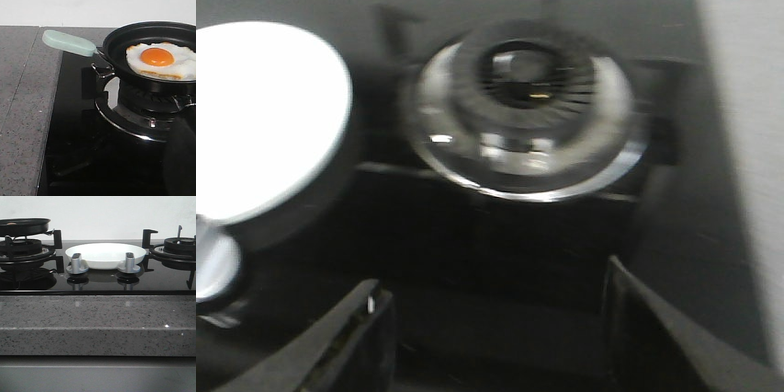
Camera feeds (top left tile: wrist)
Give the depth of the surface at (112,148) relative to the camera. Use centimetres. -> around 39.0 cm
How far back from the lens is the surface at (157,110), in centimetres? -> around 40.8 cm
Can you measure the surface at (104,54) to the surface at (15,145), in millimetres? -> around 156 mm
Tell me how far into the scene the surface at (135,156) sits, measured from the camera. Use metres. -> around 0.381 m
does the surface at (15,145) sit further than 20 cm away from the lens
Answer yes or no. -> yes
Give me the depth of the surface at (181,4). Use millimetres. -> around 666 mm
